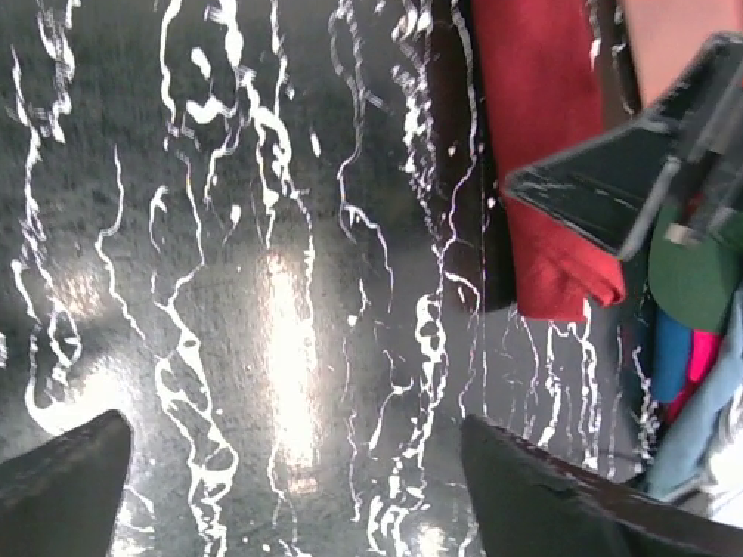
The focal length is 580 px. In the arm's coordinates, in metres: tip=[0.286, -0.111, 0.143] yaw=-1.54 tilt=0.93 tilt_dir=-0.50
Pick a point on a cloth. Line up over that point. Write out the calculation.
Cloth: pixel (532, 34)
Spot straight below the gripper: (135, 366)
Offset right in the image ≈ 0.217 m
Offset up in the image ≈ 0.181 m
Image right, in the arm's axes = (cos(yaw), sin(yaw)) = (cos(-1.54), sin(-1.54)) = (0.031, -1.000)
Image up, in the arm's axes = (-sin(yaw), cos(yaw)) = (1.000, 0.031)
Move = offset right × image right + offset up × image up = 0.217 × (0.031, -1.000) + 0.181 × (1.000, 0.031) = (0.188, -0.211) m
New position = tip + move = (0.286, -0.111) + (0.188, -0.211) = (0.474, -0.322) m
Length of the move = √(0.188² + (-0.211)²) = 0.283 m
Lined up before the move (within 0.02 m)? 0.283 ≥ 0.02, so no
